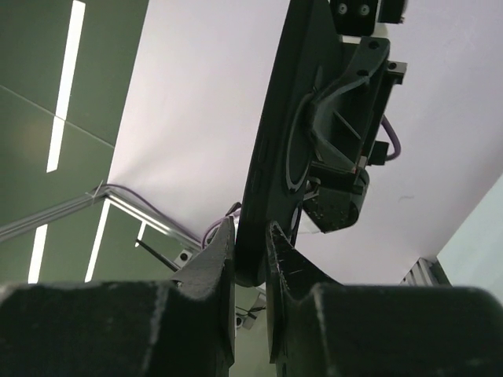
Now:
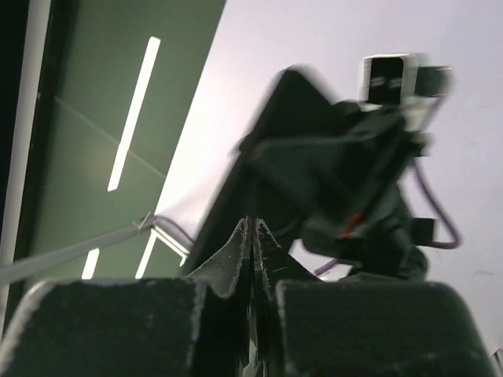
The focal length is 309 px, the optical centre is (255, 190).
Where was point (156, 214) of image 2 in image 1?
[109, 182]
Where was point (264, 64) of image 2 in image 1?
[204, 20]
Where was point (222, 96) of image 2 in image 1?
[164, 55]
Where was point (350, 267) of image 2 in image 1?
hidden
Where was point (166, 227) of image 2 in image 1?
[121, 194]
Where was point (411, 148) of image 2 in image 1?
moved
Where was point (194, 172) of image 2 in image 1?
[144, 135]
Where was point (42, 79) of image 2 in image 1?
out of view
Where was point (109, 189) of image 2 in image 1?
[50, 166]
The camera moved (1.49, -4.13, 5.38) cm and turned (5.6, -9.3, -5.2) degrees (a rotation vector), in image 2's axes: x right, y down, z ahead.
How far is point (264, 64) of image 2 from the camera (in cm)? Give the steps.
Match in image 1: (204, 20)
Lens distortion: small
Corrected for the turn = (204, 20) rotated by (-5.6, 9.3, 5.2) degrees = (269, 57)
Disparity in y = 57 - 64 = -7 px, too small to triangulate
Depth by eye ≈ 74.0 cm
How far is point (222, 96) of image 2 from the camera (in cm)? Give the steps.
Match in image 1: (164, 55)
Lens distortion: small
Corrected for the turn = (164, 55) rotated by (-5.6, 9.3, 5.2) degrees = (229, 88)
Disparity in y = 88 - 96 = -8 px, too small to triangulate
Depth by eye ≈ 81.2 cm
